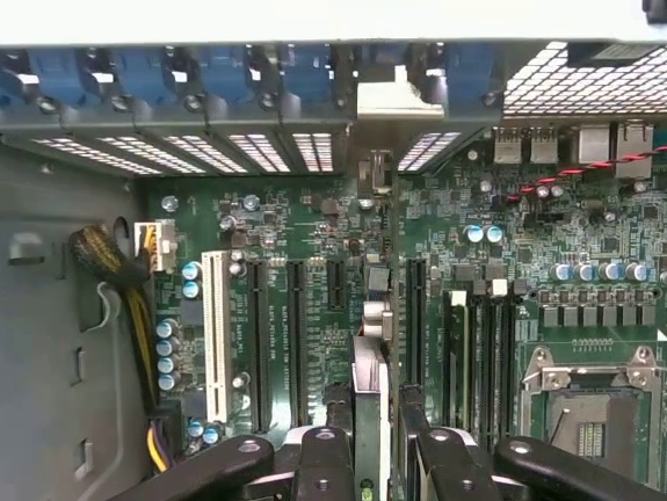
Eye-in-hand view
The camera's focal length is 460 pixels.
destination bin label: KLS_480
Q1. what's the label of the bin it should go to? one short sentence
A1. the destination bin label is KLS_480.

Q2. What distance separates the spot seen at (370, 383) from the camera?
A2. 0.136 meters

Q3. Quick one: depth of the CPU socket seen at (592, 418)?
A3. 0.237 meters

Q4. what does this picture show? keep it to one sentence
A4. a black gripper is reaching into an open computer case with a green motherboard, expansion slots, a cpu socket and some cables inside.

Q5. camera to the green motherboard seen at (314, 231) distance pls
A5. 0.238 meters

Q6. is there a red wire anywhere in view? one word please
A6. yes

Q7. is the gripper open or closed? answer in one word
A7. open

